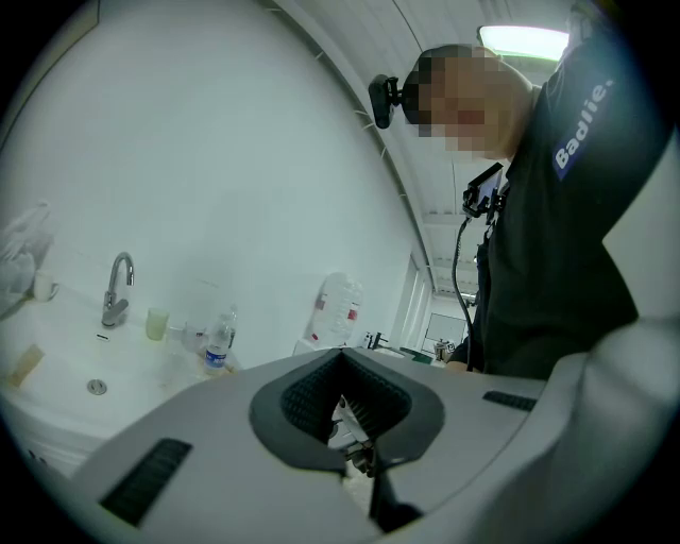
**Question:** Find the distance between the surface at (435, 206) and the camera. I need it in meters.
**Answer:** 2.17 m

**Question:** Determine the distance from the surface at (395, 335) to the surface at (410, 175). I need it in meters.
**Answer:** 2.67 m

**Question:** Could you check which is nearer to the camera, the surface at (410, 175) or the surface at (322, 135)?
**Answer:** the surface at (322, 135)

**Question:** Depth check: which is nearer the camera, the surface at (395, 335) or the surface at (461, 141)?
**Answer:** the surface at (461, 141)

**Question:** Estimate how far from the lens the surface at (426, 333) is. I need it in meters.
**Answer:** 3.72 m

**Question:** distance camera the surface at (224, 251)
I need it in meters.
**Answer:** 0.59 m

